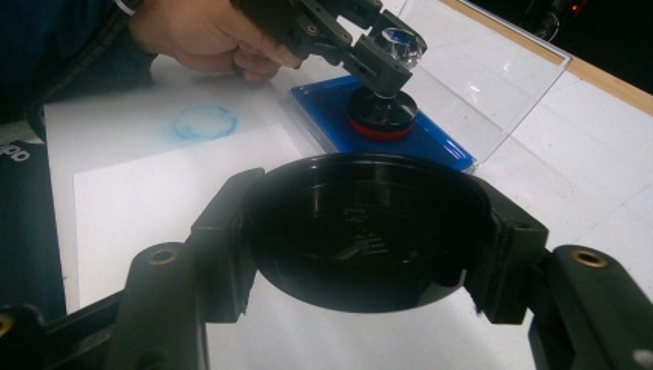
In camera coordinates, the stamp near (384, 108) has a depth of 23.9 cm.
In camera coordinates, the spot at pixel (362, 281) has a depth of 7.4 cm.
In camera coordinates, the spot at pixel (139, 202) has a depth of 20.8 cm.
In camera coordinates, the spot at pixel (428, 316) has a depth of 17.6 cm.
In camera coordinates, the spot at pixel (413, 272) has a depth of 7.5 cm.
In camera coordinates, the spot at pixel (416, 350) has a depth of 16.5 cm.
